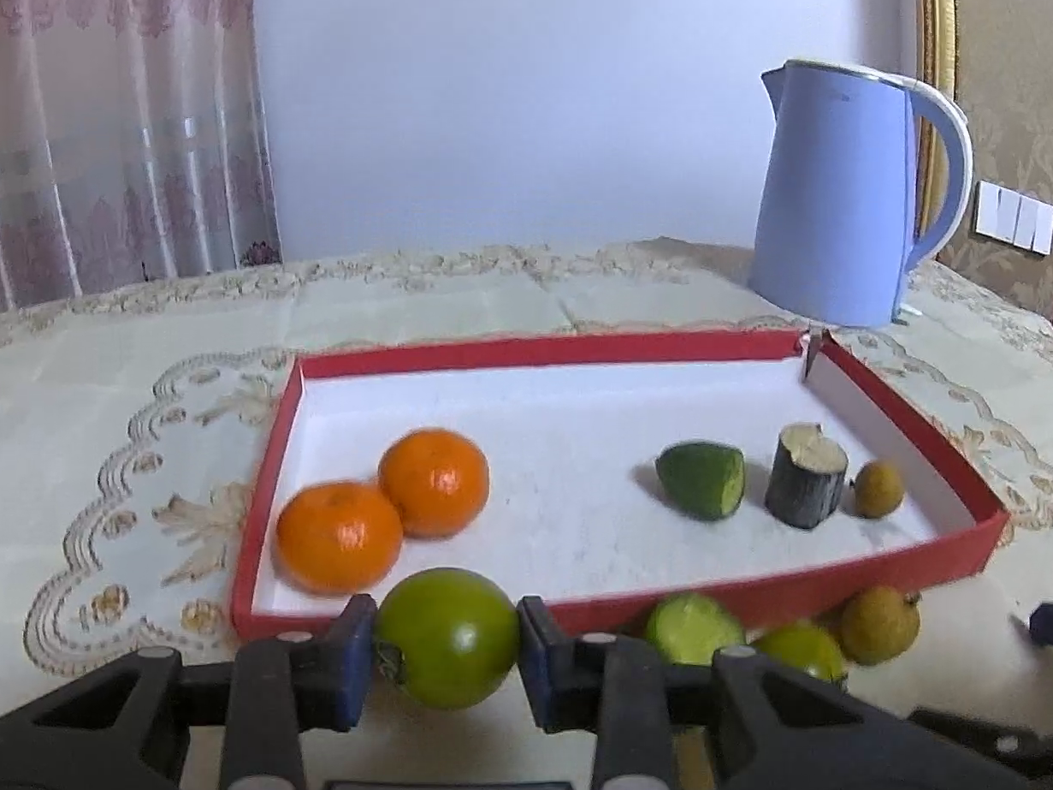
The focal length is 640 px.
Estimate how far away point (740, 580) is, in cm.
18.3
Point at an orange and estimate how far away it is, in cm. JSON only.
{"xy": [435, 478], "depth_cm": 24.0}
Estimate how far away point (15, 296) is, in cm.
80.4
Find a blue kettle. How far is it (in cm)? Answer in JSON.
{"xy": [835, 253], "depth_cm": 45.3}
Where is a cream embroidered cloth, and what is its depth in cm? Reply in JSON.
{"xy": [27, 501], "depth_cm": 28.3}
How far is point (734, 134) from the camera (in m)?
0.955
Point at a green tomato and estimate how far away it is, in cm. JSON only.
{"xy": [446, 632], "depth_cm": 13.4}
